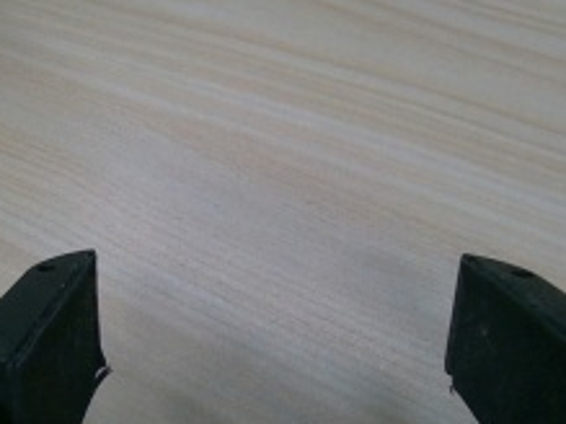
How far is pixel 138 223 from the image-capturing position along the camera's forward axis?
5.53 inches

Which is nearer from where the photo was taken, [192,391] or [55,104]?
[192,391]

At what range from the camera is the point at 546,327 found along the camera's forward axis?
0.076m

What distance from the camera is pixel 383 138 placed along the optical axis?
0.160 metres

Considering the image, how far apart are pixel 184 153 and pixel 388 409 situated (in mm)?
83

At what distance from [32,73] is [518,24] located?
5.90 inches

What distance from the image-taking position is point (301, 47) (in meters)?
0.176

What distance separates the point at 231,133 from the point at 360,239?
4.7cm

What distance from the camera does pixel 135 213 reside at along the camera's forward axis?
14.2cm

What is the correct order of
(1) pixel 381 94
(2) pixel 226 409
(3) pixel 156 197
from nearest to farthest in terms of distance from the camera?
(2) pixel 226 409
(3) pixel 156 197
(1) pixel 381 94

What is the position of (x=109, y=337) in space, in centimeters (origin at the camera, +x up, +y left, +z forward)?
(-2.9, 4.0, 12.5)

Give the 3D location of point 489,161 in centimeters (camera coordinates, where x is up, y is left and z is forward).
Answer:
(1.3, -5.4, 15.7)

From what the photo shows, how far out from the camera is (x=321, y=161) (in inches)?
6.08

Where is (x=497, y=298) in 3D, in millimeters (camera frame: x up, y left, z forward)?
(-13, -31, 86)

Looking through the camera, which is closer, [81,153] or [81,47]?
[81,153]

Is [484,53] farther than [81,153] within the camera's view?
Yes

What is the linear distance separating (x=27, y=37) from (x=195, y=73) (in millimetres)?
57

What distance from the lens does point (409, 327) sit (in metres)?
0.132

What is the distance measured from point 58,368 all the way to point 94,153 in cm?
8.9

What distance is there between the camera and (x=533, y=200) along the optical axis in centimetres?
15.2

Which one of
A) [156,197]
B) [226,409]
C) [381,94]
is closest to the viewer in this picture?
[226,409]

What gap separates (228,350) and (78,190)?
0.059 meters

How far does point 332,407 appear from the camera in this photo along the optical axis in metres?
0.120
